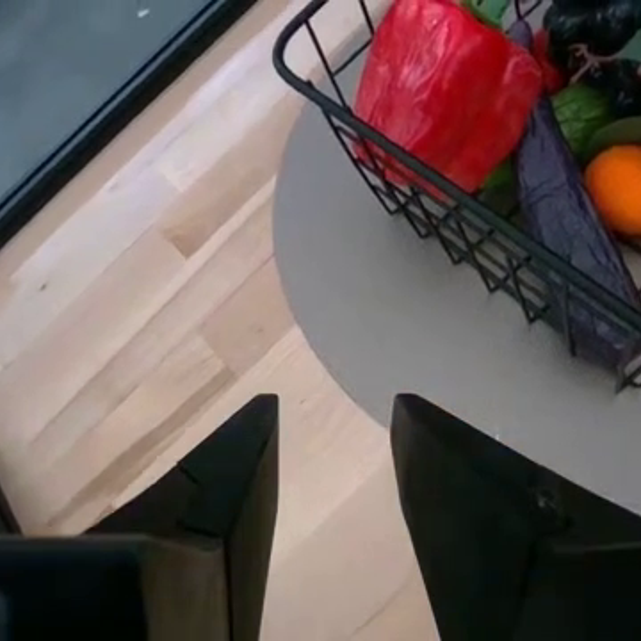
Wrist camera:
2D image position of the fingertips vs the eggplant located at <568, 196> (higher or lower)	Lower
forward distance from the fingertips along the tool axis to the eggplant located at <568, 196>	6 in
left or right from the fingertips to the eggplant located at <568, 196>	Right
